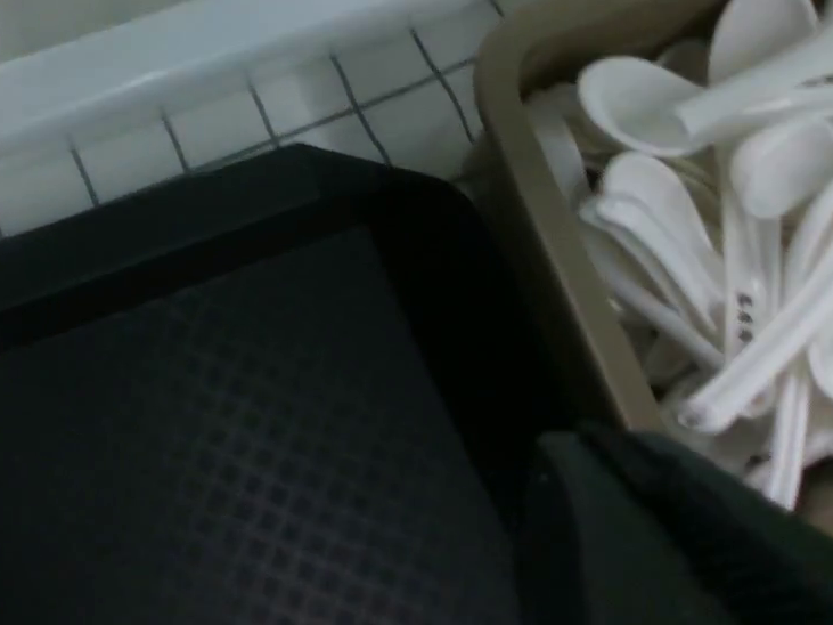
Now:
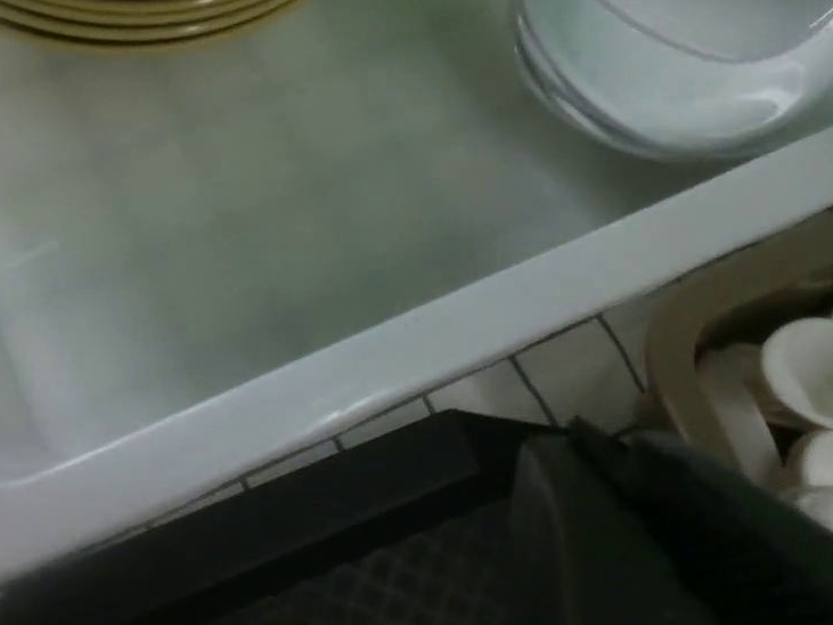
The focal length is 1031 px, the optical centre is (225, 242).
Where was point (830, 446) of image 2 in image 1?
[631, 165]
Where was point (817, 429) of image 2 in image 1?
[621, 150]
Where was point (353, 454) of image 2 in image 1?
[206, 180]
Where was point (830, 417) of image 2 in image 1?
[632, 138]
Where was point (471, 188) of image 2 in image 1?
out of view
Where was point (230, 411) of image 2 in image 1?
[82, 52]
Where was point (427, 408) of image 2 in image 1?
[279, 155]
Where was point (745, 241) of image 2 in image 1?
out of view
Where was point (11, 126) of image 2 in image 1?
out of view
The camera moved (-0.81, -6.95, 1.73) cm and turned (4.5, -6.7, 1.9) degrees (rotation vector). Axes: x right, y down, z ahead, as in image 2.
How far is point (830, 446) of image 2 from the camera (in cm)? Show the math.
Match in image 1: (631, 165)
Lens distortion: small
With the camera's turn undone = (631, 165) rotated by (-4.5, 6.7, -1.9) degrees = (774, 228)
Parallax in y = 228 - 446 = -218 px
Pixels from centre = 228 - 242 = -14 px
Depth = (focal length · move down - pixels from centre · move ahead) / parallax = (1031 · (-6.95) - (-14) · 1.73) / (-218) = (-7165.45 - (-24.22)) / (-218) = -7141.23 / (-218) = 32.8 cm
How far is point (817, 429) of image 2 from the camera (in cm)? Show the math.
Match in image 1: (621, 150)
Lens distortion: small
With the camera's turn undone = (621, 150) rotated by (-4.5, 6.7, -1.9) degrees = (762, 213)
Parallax in y = 213 - 429 = -216 px
Pixels from centre = 213 - 242 = -29 px
Depth = (focal length · move down - pixels from centre · move ahead) / parallax = (1031 · (-6.95) - (-29) · 1.73) / (-216) = (-7165.45 - (-50.17)) / (-216) = -7115.28 / (-216) = 32.9 cm
